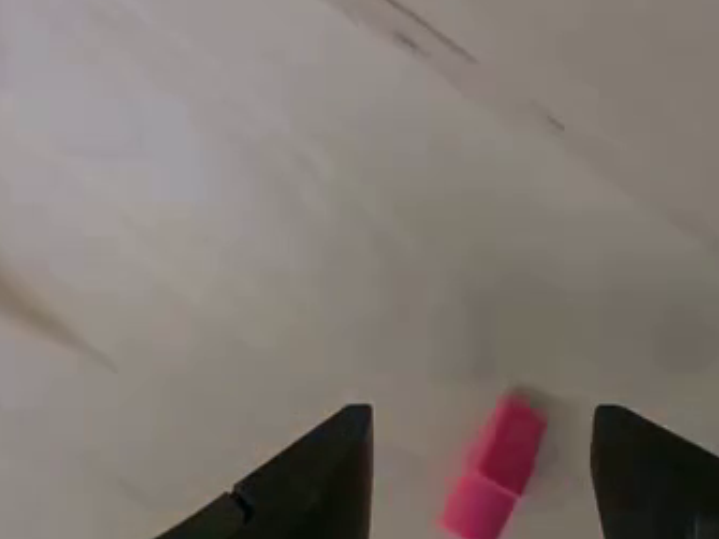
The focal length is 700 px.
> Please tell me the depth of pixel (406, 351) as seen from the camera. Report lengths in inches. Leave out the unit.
4.9
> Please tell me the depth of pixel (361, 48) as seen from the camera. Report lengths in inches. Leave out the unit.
4.9
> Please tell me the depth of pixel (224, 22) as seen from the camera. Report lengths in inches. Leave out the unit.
4.9
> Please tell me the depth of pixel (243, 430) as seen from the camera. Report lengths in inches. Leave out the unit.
5.0
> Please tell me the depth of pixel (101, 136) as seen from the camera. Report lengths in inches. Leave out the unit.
5.0
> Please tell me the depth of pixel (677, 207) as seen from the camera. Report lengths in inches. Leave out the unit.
4.7
